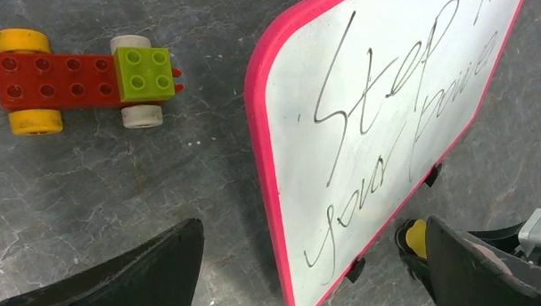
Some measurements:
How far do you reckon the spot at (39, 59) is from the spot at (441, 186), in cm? 43.1 cm
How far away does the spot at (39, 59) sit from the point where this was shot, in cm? 25.1 cm
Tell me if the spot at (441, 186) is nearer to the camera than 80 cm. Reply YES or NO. YES
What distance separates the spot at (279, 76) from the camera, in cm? 14.0 cm
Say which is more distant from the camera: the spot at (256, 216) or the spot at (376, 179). the spot at (256, 216)
